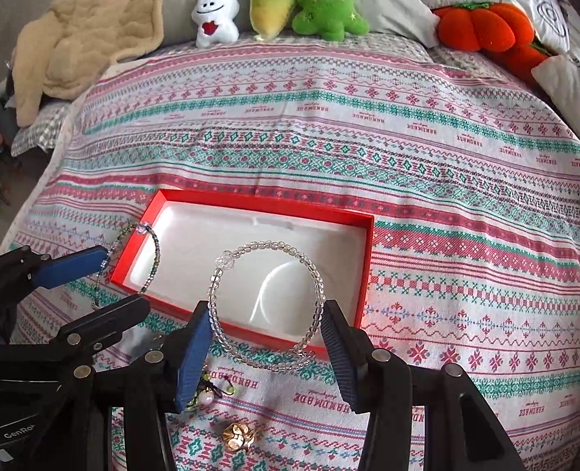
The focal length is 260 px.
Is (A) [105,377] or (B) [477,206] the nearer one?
(A) [105,377]

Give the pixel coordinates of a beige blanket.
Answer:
[89,27]

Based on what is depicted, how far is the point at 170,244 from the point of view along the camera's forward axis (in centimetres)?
19.7

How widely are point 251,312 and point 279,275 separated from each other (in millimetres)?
33

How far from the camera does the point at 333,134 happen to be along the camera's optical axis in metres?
0.281

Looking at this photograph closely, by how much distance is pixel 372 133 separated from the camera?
0.924 ft

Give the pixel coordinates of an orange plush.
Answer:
(481, 27)

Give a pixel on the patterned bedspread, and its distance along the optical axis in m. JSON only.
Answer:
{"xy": [402, 135], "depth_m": 0.278}

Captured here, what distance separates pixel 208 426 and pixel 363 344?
0.153 meters

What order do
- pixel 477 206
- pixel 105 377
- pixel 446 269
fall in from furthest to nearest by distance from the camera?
1. pixel 477 206
2. pixel 446 269
3. pixel 105 377

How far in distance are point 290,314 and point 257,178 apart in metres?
0.150

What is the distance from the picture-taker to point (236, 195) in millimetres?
190

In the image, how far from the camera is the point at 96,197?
27.1 cm

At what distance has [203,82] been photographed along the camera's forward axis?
0.355m

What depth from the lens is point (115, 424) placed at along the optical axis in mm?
141

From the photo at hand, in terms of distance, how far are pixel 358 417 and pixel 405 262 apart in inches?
5.21

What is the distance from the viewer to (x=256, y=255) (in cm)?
18.6

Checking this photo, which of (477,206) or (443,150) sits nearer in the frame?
(477,206)

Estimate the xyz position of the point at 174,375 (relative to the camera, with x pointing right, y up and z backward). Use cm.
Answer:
(-3.4, -4.3, -6.3)

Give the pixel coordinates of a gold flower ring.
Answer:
(238, 436)

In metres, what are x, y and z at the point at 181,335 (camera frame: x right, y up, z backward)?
(-0.040, -0.037, -0.084)

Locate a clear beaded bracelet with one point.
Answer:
[268, 246]
